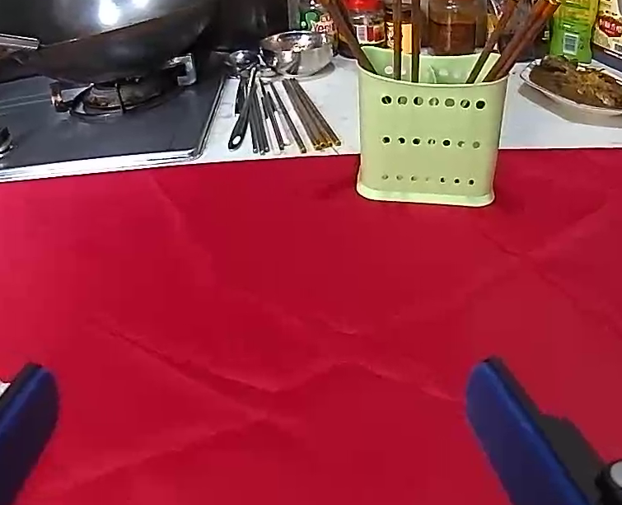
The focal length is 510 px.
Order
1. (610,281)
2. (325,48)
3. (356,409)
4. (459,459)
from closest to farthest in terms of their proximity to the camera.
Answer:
1. (459,459)
2. (356,409)
3. (610,281)
4. (325,48)

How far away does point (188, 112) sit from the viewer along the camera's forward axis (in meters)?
0.69

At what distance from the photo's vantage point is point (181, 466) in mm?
289

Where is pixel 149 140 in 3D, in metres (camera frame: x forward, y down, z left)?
(0.625, -0.145, 0.208)

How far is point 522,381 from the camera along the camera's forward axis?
32.7 centimetres

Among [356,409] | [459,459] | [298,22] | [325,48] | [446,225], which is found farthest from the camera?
[298,22]

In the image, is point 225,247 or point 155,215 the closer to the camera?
point 225,247

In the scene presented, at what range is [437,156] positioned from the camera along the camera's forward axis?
18.46 inches

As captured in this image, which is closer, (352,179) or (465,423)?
(465,423)

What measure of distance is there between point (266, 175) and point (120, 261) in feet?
0.62

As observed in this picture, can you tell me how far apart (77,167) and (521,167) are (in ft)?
1.78

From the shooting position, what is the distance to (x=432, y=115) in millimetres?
443

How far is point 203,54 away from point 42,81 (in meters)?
0.34

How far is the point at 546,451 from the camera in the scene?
0.08 meters

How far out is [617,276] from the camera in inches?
15.72

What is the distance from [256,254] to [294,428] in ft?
0.59

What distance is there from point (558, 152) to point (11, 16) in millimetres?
1014

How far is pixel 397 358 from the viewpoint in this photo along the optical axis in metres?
0.35

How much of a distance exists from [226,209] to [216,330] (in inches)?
6.38

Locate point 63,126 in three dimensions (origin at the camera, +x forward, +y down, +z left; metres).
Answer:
(0.689, -0.191, 0.374)

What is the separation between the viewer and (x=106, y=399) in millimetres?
328

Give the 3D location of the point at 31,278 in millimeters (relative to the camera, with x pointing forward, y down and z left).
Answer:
(429, 27, 262)

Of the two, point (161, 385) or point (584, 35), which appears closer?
point (161, 385)
